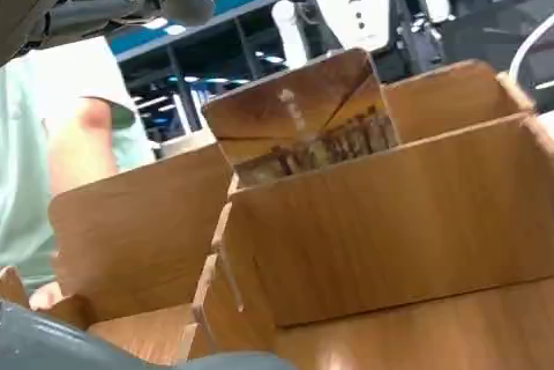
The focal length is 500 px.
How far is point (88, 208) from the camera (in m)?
0.202
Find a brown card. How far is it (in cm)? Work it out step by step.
Location: (304, 120)
Edges: (222, 149), (381, 94)
Size in pixels = sqrt((381 - 222)^2 + (149 - 94)^2) = 168 px
Physical size ≈ 5.1 cm
Distance = focal length * physical size / size in pixels = 500 * 5.1 / 168 = 15.2 cm
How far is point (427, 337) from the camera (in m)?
0.144
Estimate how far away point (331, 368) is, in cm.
14.6
